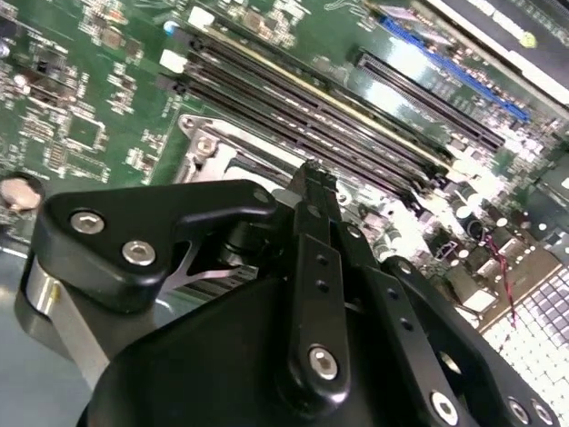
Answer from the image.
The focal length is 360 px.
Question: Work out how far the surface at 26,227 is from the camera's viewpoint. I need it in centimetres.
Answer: About 21.2 cm

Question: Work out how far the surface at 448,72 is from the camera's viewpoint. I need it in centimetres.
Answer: About 17.3 cm

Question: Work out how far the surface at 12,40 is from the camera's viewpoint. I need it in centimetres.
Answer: About 15.8 cm

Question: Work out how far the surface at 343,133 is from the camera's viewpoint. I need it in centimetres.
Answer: About 18.7 cm

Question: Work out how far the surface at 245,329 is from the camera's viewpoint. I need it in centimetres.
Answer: About 7.1 cm

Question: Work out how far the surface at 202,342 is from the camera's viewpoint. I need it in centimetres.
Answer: About 6.4 cm

